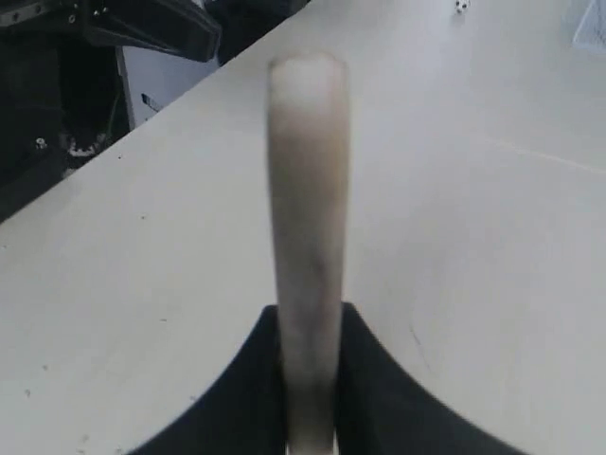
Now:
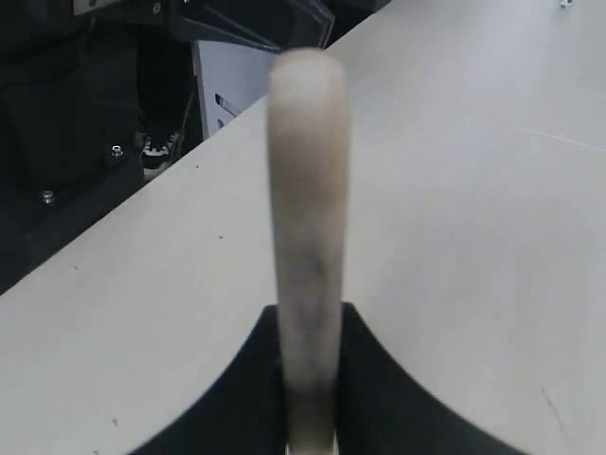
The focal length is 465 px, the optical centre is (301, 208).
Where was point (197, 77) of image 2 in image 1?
[122, 77]
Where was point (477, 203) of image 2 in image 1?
[374, 182]
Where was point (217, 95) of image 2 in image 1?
[143, 94]
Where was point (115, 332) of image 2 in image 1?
[46, 303]
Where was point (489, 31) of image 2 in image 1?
[394, 34]
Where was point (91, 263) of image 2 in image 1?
[19, 246]
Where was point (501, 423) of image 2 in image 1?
hidden
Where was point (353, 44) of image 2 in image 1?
[271, 44]
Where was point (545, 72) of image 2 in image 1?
[441, 70]
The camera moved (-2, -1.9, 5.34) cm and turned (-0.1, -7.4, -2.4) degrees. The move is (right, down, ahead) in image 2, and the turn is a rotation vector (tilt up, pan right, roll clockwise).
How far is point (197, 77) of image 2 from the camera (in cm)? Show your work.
Same point in image 1: (122, 77)
Lens distortion: small
Without the rotation = (122, 77) rotated by (0.1, 7.4, 2.4) degrees = (193, 75)
Shift in x = 193 − 197 = -4 px, too small to triangulate
Estimated depth ≈ 132.1 cm
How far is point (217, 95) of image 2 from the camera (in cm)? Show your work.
Same point in image 1: (143, 94)
Lens distortion: small
Without the rotation = (143, 94) rotated by (0.1, 7.4, 2.4) degrees = (212, 92)
Shift in x = 212 − 217 = -5 px, too small to triangulate
Estimated depth ≈ 134.7 cm
